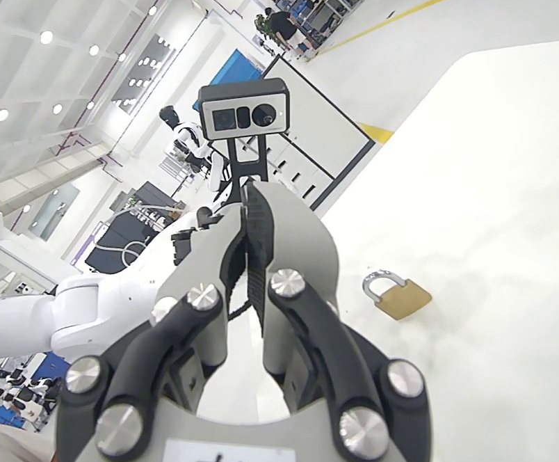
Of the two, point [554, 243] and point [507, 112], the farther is point [507, 112].
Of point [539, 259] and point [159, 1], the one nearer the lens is point [539, 259].
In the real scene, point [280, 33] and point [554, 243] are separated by 565 cm, point to point.
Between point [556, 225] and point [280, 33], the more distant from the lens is point [280, 33].
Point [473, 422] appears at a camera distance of 26 cm.
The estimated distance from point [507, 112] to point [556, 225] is 17 cm.
